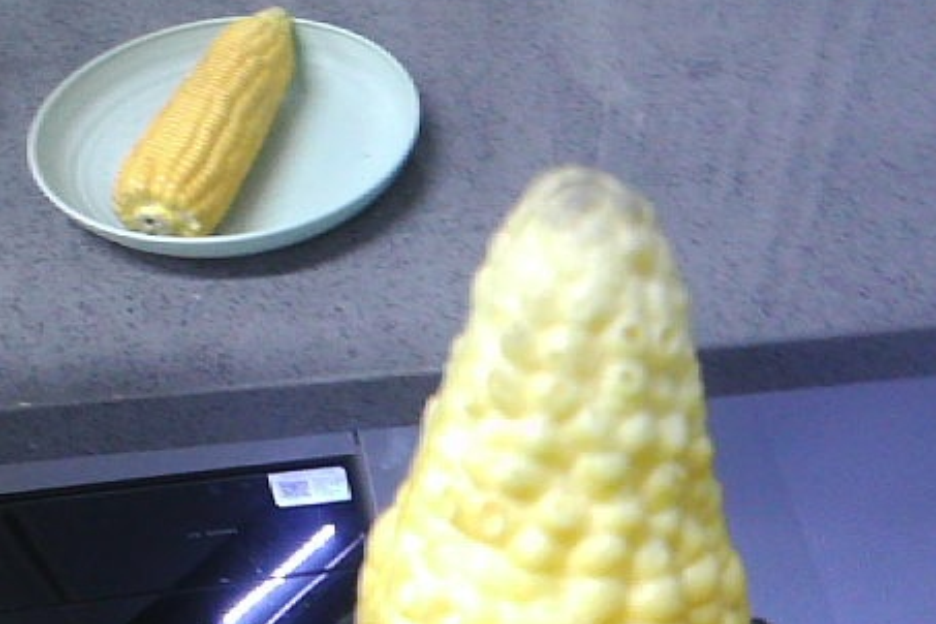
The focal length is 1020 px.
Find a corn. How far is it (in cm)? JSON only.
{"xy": [180, 178], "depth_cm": 47.4}
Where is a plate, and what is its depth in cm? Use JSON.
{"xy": [341, 139], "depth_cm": 55.1}
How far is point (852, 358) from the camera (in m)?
0.497
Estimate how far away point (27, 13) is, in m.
0.645
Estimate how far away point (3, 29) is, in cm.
63.2
